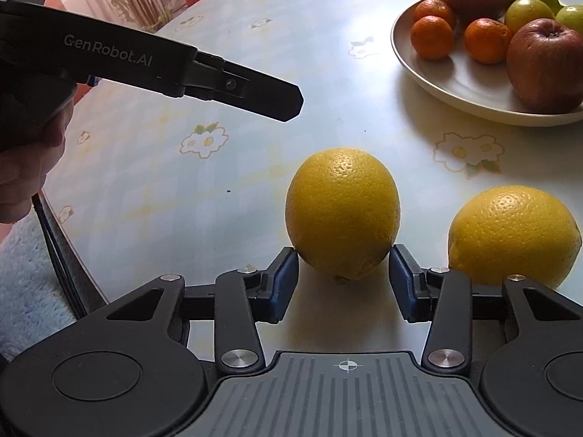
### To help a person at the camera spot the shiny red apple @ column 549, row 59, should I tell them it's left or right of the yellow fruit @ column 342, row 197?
Right

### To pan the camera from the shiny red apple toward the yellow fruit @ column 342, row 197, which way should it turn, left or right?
Left

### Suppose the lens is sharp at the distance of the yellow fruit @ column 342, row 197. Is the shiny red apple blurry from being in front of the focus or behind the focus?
Behind the focus

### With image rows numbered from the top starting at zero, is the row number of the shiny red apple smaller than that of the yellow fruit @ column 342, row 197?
Yes

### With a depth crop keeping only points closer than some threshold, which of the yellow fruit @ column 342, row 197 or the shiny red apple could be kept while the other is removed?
The yellow fruit

